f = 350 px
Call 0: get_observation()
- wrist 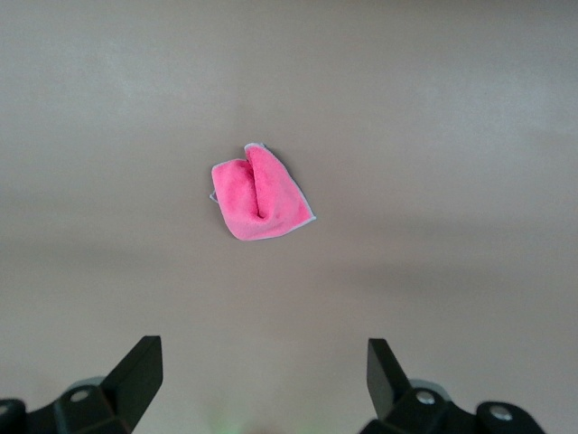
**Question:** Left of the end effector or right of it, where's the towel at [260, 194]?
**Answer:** Left.

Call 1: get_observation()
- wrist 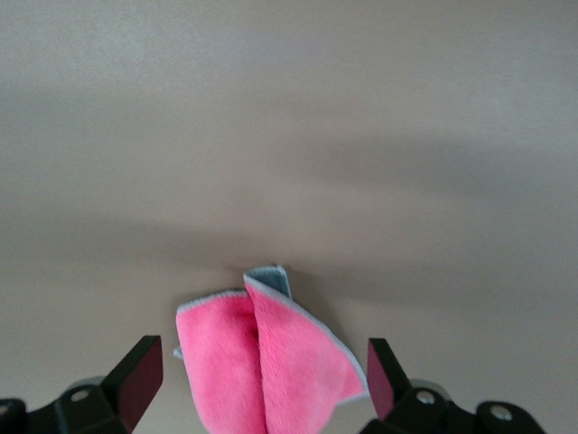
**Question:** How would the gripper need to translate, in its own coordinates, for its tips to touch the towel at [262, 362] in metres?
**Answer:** 0.008 metres left / 0.045 metres down / 0.067 metres forward.

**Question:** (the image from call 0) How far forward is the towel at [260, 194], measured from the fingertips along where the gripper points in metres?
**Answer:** 0.357 metres.

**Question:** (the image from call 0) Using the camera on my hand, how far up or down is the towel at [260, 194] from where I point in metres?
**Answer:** 0.053 metres up.

